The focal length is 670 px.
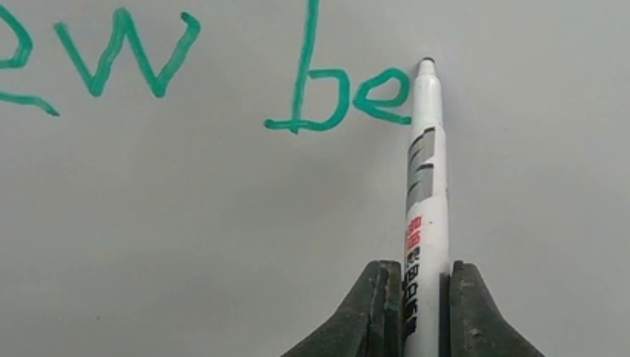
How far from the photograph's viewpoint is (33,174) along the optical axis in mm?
223

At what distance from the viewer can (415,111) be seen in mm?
179

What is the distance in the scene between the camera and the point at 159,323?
25.9cm

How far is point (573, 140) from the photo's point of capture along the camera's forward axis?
20.5cm

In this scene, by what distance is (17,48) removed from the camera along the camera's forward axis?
199 millimetres

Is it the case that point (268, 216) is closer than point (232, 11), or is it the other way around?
point (232, 11)

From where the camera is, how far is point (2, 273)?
0.810 ft

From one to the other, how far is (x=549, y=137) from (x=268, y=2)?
95mm

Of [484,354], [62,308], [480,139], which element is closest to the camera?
[484,354]

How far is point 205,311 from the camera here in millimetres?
255

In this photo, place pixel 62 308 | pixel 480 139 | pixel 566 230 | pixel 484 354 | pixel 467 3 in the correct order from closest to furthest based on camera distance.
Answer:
pixel 484 354 < pixel 467 3 < pixel 480 139 < pixel 566 230 < pixel 62 308

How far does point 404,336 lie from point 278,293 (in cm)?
12.7

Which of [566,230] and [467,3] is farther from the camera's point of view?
[566,230]

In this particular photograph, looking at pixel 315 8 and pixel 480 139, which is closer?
pixel 315 8

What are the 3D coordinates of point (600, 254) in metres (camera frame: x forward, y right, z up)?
(0.233, 0.106, -0.028)

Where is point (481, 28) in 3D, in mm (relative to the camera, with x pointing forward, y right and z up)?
(186, 48, 43)

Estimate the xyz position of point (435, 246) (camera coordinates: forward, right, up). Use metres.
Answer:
(0.145, 0.027, -0.015)

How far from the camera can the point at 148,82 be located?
20.2cm

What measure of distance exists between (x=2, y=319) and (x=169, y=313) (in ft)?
0.186

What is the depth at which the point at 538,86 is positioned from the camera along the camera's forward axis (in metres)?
0.196

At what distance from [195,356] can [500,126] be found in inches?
5.83

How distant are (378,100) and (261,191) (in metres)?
0.050

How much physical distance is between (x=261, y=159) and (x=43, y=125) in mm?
62
